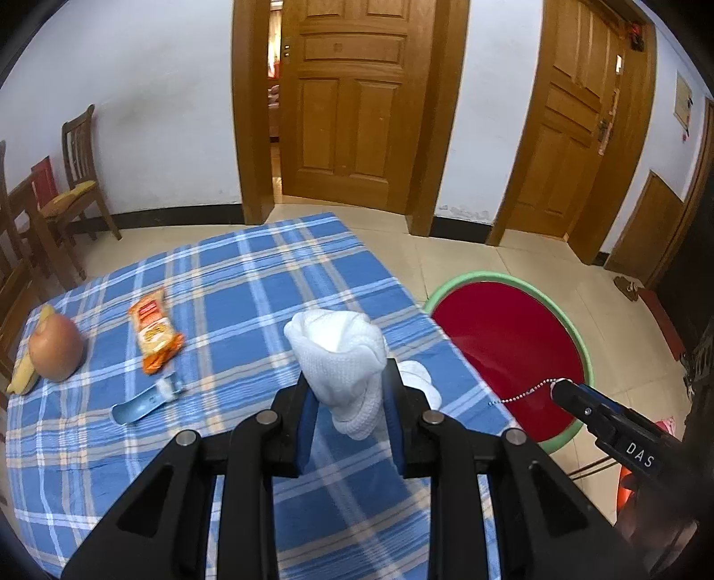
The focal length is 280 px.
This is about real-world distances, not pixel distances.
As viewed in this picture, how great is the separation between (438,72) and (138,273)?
4.143ft

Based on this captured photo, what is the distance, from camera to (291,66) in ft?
3.453

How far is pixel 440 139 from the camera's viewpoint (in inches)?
40.55

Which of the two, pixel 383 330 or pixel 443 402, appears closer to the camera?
pixel 443 402

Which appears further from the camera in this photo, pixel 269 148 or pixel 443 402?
pixel 269 148

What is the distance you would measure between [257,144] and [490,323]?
1259 millimetres

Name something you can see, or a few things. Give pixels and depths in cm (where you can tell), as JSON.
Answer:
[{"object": "banana", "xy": [22, 377]}, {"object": "blue checked tablecloth", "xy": [250, 286], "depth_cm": 28.3}, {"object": "orange snack wrapper", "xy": [154, 328], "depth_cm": 20.3}, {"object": "blue-and-white wrapper", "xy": [145, 404], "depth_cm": 16.8}, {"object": "white sock", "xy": [342, 357], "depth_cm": 8.5}, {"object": "apple", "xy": [56, 353]}]

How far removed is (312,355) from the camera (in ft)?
0.289

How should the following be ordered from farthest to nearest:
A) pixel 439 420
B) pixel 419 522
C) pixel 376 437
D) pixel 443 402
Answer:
1. pixel 443 402
2. pixel 376 437
3. pixel 419 522
4. pixel 439 420

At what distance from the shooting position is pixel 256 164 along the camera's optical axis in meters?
1.179

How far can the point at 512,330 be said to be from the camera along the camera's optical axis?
0.380 metres

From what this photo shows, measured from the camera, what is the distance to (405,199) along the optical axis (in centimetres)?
147.0

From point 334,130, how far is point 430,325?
1.401m

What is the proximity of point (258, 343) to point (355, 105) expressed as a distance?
54.87 inches

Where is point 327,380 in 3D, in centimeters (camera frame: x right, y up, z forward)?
(-0.9, -2.8, 8.7)

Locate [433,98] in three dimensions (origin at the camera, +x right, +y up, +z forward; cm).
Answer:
(35.2, 86.8, 94.9)

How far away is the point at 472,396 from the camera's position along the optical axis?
20.6 centimetres

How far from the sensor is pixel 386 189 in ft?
4.801
